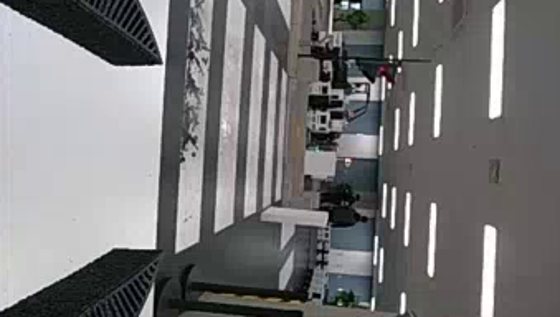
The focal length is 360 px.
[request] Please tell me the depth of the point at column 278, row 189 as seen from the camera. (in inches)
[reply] 242.0 in
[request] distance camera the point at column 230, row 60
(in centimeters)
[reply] 333.9 cm
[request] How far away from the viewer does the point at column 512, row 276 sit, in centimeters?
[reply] 322.1 cm
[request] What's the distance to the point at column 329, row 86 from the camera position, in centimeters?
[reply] 927.2 cm
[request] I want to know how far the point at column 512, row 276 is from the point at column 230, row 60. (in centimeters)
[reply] 328.2 cm
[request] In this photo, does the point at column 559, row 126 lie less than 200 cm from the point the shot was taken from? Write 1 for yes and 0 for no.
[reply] 0
